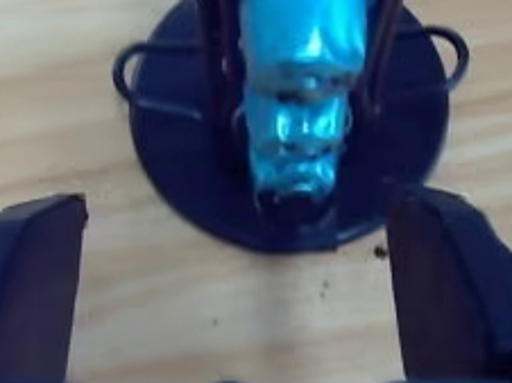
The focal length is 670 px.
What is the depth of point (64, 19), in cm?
25.5
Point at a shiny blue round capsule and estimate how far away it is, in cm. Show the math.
Pixel: (302, 64)
Opposite edges: (245, 62), (365, 62)
Apparent span = 365 - 245 = 120 px
Physical span: about 2.5 cm
Distance = focal length * physical span / apparent span = 670 * 2.5 / 120 = 14.0 cm
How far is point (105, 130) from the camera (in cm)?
24.1
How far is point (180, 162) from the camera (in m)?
0.229
